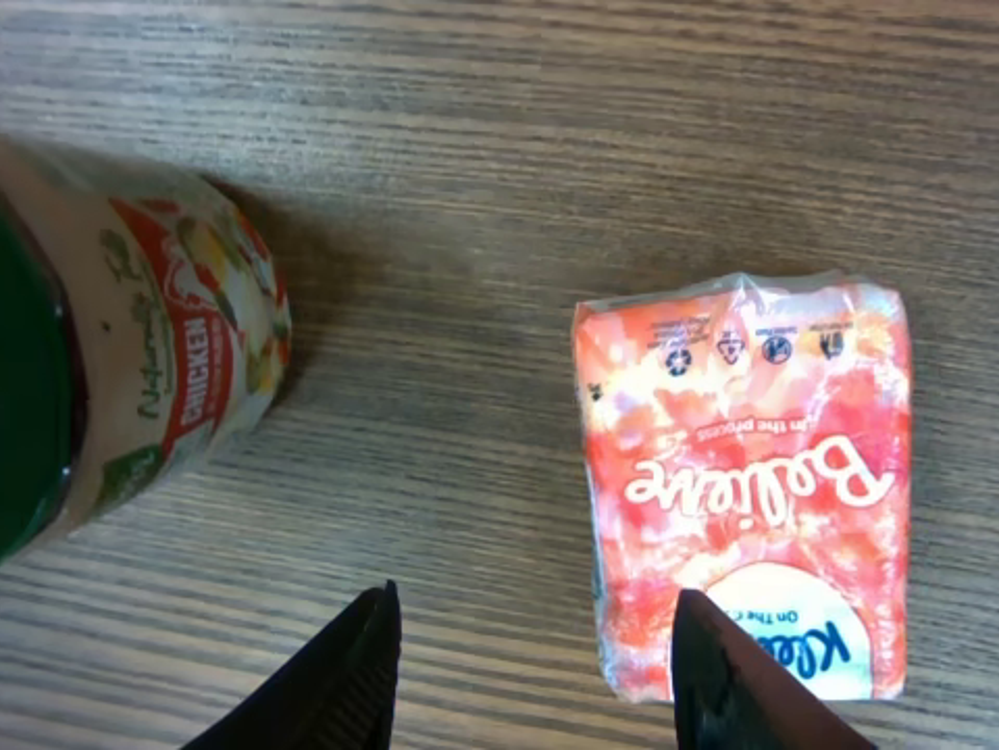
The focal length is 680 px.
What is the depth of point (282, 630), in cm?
16.4
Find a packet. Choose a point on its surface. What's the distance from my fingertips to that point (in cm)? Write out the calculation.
Where the fingertips would meet: at (532, 621), depth ≈ 9.5 cm
Packet: at (746, 367), depth ≈ 11.0 cm
Ahead = object depth - fingertip depth = 11.0 - 9.5 = 1.5 cm
Right of the fingertips ≈ 3.5 cm
Down from the fingertips ≈ -3.6 cm
Distance = √(ahead² + right² + down²) = √(1.5² + 3.5² + (-3.6)²) = 5.2 cm
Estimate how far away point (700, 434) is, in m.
0.11
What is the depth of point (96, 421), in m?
0.09
